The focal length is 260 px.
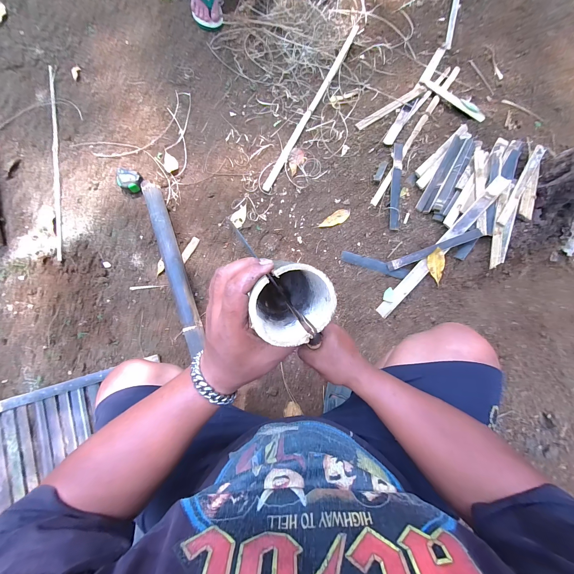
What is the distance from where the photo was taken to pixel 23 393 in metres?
0.742

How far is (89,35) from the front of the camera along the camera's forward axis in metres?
0.912

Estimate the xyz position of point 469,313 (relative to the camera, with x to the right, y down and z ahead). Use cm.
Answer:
(51.7, 7.6, 73.1)

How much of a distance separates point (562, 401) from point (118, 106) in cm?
164.8

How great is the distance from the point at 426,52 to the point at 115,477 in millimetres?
1349

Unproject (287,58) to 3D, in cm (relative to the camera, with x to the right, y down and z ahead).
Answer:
(0.1, -79.7, 89.9)

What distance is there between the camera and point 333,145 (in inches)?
33.02

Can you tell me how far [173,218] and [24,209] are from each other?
466mm

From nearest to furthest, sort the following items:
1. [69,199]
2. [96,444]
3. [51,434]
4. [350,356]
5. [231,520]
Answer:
1. [231,520]
2. [96,444]
3. [350,356]
4. [51,434]
5. [69,199]

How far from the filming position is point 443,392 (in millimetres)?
394

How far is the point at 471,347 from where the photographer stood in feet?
1.360

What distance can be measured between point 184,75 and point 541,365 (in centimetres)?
145.0

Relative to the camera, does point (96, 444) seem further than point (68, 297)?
No

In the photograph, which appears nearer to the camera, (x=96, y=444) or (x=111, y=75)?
(x=96, y=444)

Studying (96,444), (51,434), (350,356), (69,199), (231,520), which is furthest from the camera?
(69,199)

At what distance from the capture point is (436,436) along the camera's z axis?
305 millimetres

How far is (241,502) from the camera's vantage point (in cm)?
22.4

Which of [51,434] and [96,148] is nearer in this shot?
[51,434]

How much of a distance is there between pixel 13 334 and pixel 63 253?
0.276m

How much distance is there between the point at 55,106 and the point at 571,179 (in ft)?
4.929

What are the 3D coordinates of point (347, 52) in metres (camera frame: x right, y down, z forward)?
(0.211, -0.821, 0.906)

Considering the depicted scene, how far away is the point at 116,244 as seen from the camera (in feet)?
2.669

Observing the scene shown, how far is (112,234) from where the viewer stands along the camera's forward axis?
81.6 cm
